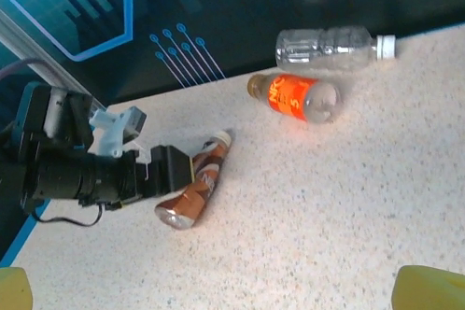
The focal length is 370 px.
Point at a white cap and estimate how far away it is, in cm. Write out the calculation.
Pixel: (385, 48)
Edges: (386, 35), (386, 59)
Size in the image = 59 - 35 = 24 px
Actual size ≈ 3.1 cm
Depth = focal length * actual size / size in the image = 370 * 3.1 / 24 = 47.8 cm
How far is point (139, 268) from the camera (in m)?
0.532
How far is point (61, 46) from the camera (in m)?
0.846
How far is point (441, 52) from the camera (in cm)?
46.4
